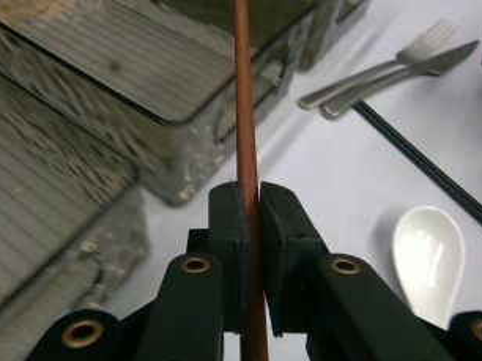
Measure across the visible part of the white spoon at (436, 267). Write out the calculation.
True size ~ 4.0 cm
Edges: (396, 267), (462, 267)
Size in the image = 462 - 396 = 66 px
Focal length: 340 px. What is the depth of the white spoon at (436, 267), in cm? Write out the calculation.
Distance = focal length * true size / size in the image = 340 * 4.0 / 66 = 20.6 cm
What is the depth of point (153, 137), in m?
0.17
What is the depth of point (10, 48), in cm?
19.5
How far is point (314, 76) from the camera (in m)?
0.30
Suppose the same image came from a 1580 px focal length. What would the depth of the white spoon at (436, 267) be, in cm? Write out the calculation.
Distance = focal length * true size / size in the image = 1580 * 4.0 / 66 = 95.8 cm
